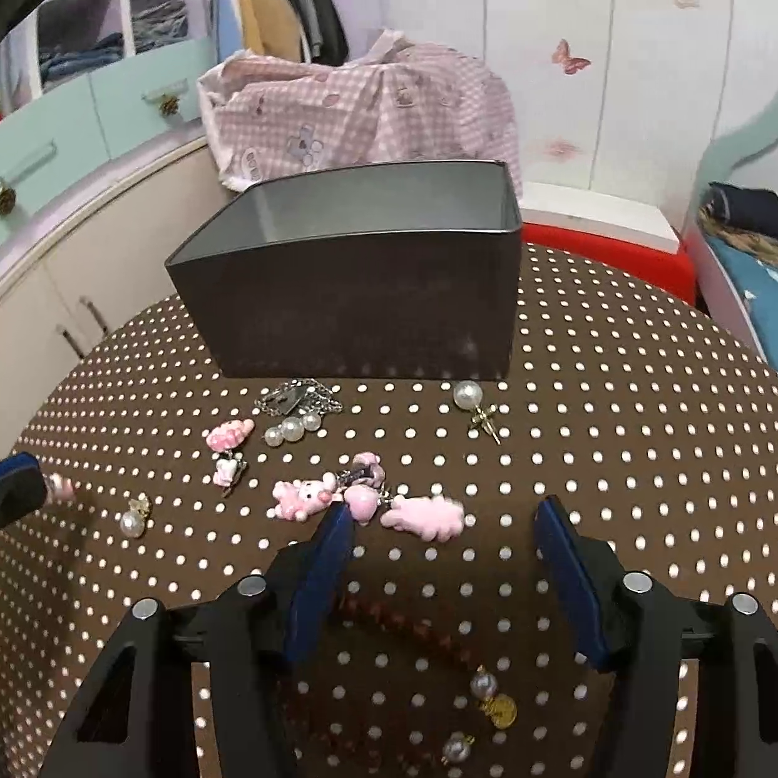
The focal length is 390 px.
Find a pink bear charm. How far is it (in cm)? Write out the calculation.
Pixel: (428, 518)
Edges: (380, 518), (463, 518)
Span in the image = 463 - 380 = 83 px
True span ~ 2.7 cm
Distance from the camera = focal length * true span / span in the image = 390 * 2.7 / 83 = 12.7 cm
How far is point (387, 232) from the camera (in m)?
0.11
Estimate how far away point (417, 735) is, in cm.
8.3
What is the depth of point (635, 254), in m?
0.95
